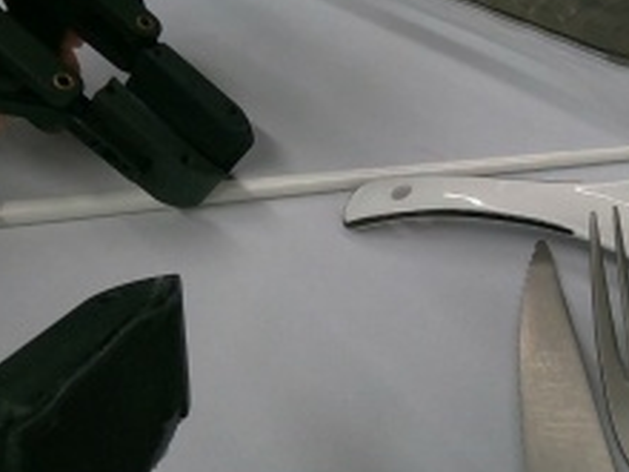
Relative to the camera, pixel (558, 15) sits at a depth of 215 millimeters.
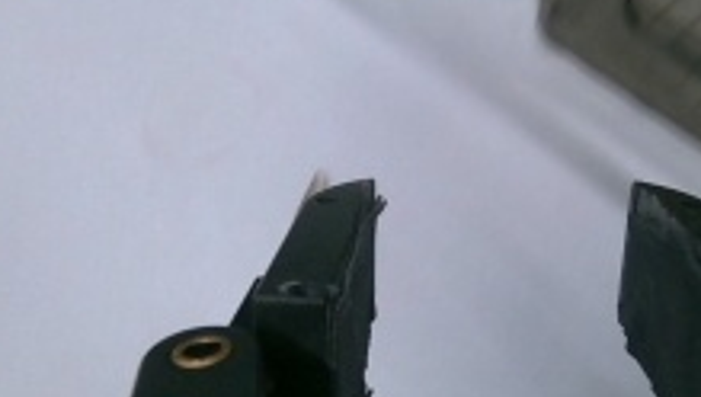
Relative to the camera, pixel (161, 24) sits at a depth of 256 millimeters.
